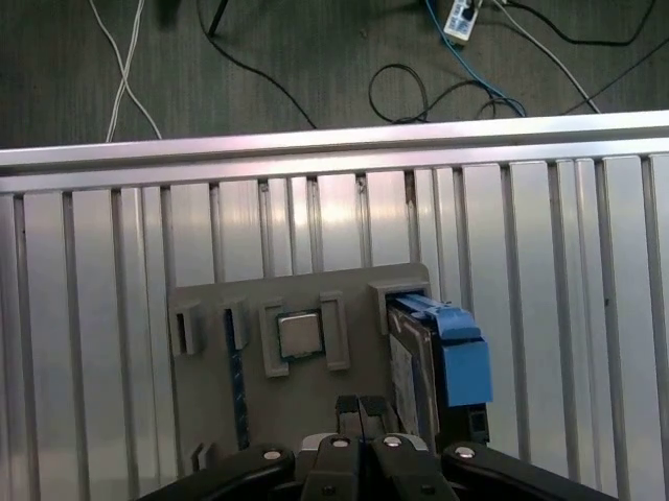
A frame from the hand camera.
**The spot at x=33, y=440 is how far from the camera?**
Somewhere near 0.334 meters.

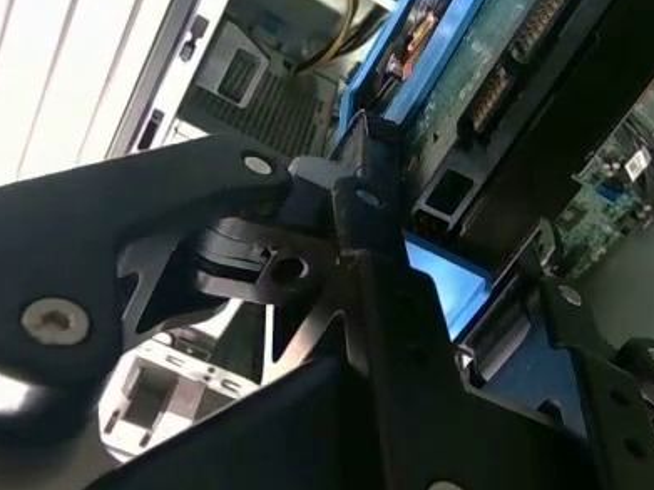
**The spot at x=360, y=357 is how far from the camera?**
Somewhere near 0.082 meters.

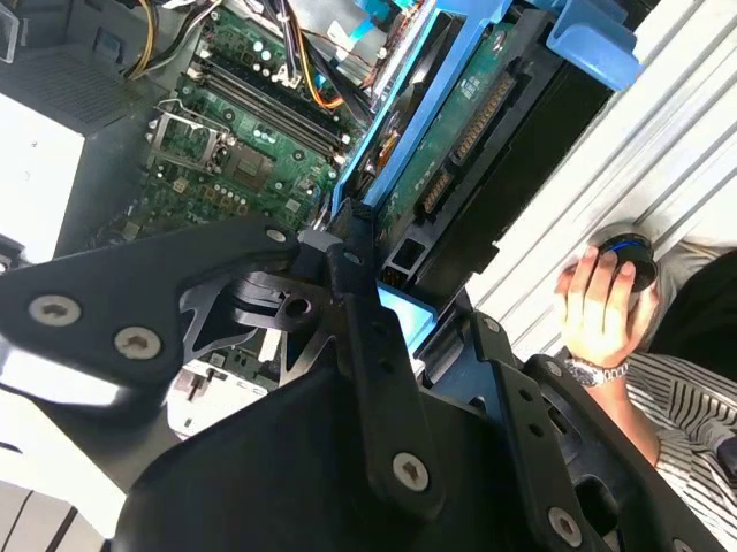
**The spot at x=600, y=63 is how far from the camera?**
Somewhere near 0.095 meters.

